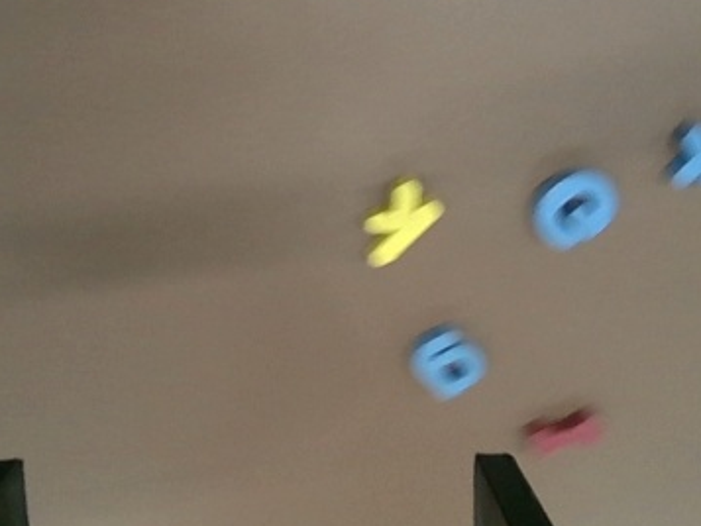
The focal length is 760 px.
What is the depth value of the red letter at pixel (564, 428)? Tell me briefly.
The depth is 14.9 in.
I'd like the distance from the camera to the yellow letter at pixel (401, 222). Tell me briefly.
About 12.2 in.
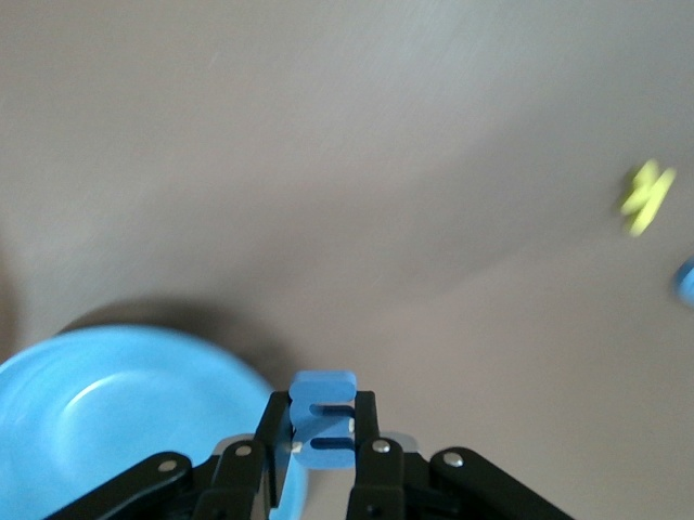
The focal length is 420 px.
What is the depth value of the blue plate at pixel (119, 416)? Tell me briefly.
The depth is 10.1 in.
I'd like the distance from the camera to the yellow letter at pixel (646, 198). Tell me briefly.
About 9.7 in.
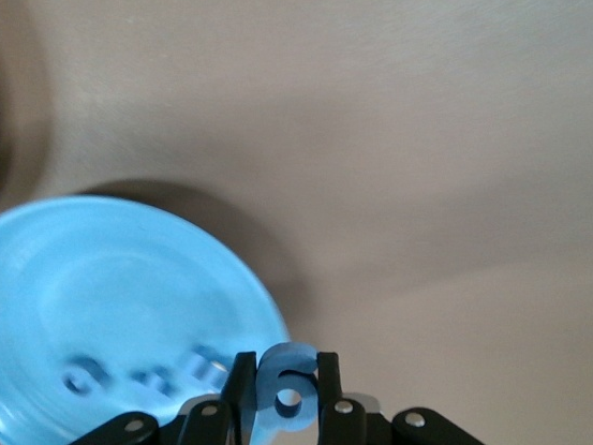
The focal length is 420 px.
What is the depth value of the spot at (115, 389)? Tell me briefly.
The depth is 10.8 in.
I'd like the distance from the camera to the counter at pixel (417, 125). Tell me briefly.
About 8.5 in.
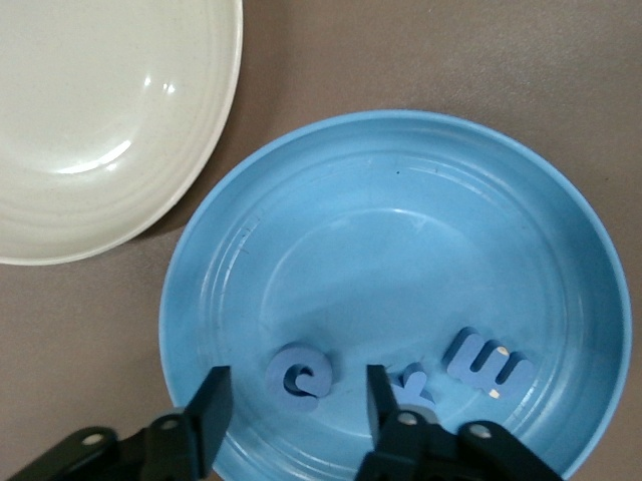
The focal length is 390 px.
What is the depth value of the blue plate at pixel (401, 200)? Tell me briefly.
The depth is 6.9 in.
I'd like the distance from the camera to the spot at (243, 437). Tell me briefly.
About 7.3 in.
